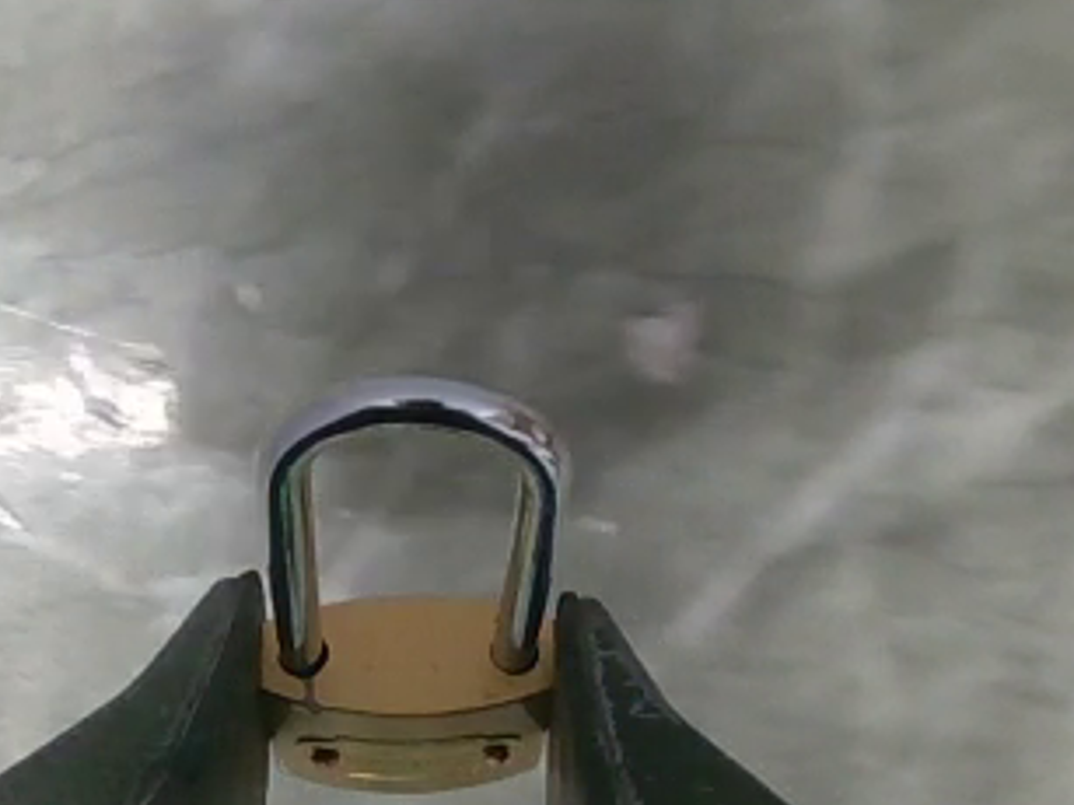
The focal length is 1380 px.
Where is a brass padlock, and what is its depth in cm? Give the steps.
Location: (400, 694)
Opposite edges: (410, 792), (417, 379)
Size in the image = sqrt((417 - 410)**2 + (792 - 379)**2) = 413 px
True size ~ 4.4 cm
Depth = focal length * true size / size in the image = 1380 * 4.4 / 413 = 14.7 cm
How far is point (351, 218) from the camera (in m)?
0.162
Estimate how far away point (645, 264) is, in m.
0.168
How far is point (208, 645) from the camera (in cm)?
12.0
